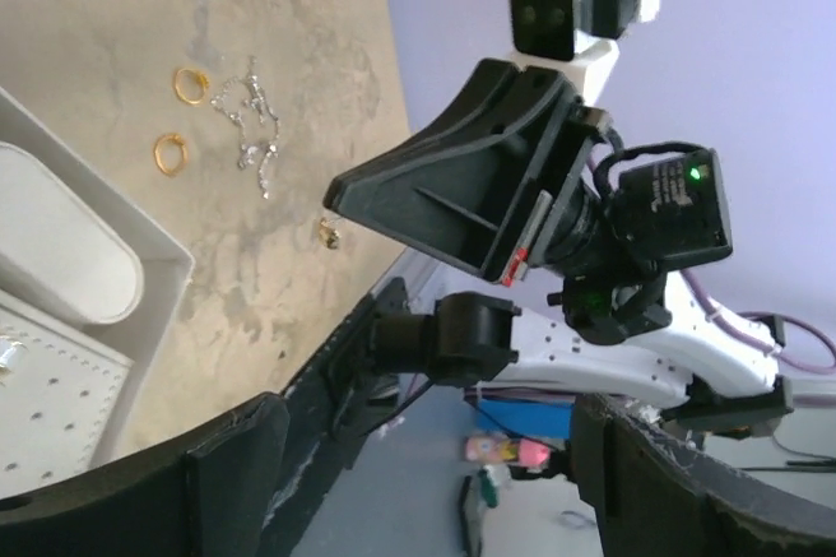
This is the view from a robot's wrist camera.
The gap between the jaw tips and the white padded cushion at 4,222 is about 140 mm.
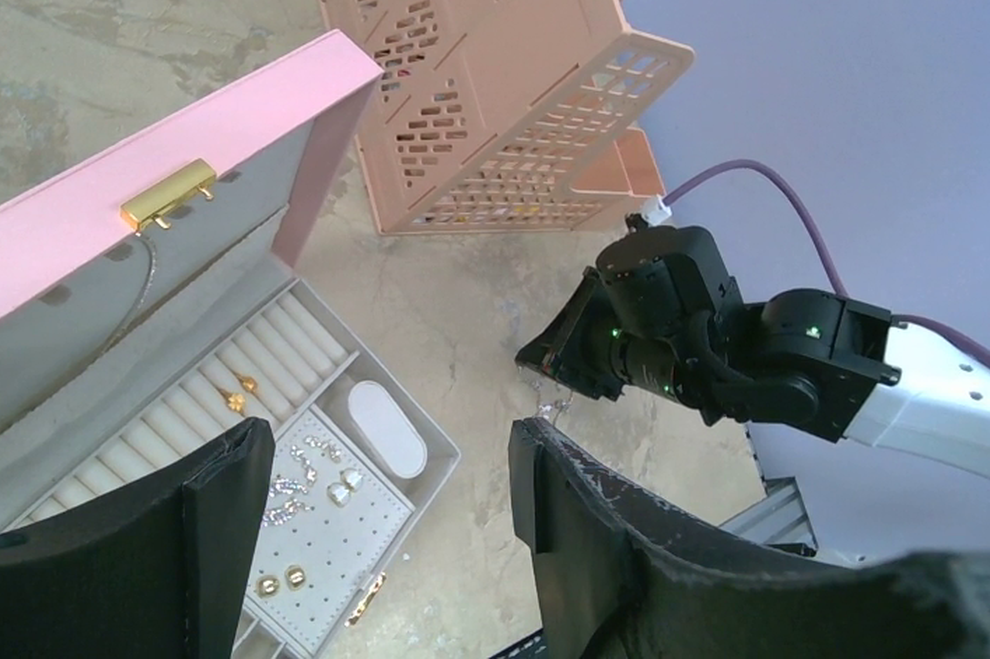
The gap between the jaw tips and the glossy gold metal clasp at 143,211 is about 101 mm.
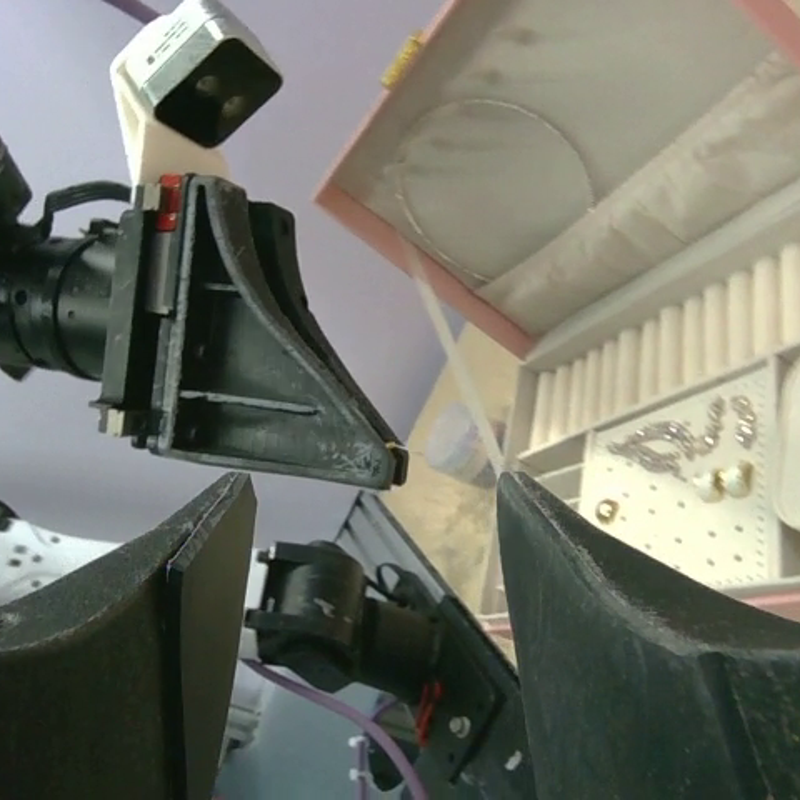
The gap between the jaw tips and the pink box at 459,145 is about 278 mm.
